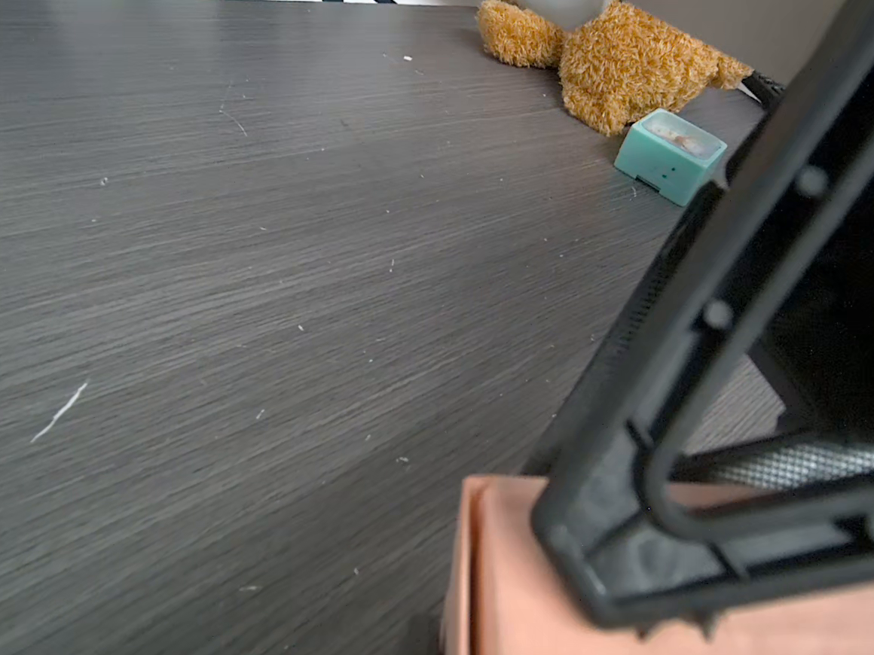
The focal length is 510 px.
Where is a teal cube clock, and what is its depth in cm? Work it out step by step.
Location: (670, 155)
Endpoints: (628, 133), (710, 178)
Size in the image = sqrt((710 - 628)**2 + (178 - 133)**2) = 94 px
Physical size ~ 6.3 cm
Depth = focal length * physical size / size in the image = 510 * 6.3 / 94 = 34.2 cm
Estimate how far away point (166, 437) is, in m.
0.169
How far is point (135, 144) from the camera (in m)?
0.263
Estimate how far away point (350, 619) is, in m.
0.148
